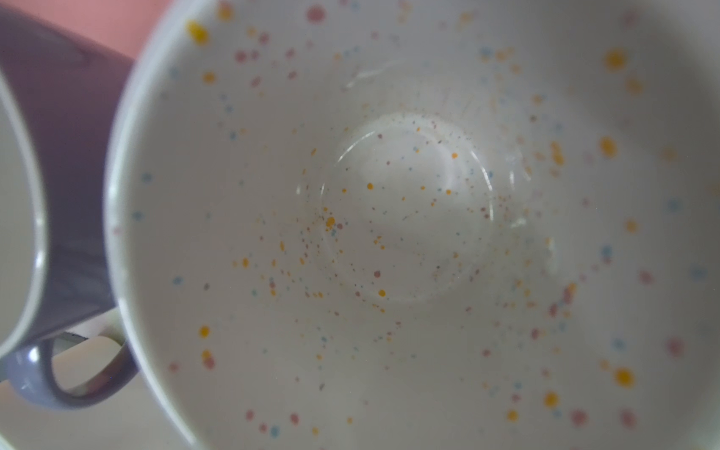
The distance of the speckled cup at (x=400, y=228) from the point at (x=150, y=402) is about 17 cm.
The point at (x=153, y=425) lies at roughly 15 cm from the camera.
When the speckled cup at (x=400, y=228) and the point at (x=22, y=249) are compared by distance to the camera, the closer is the point at (x=22, y=249).
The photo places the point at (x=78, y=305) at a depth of 7 cm.
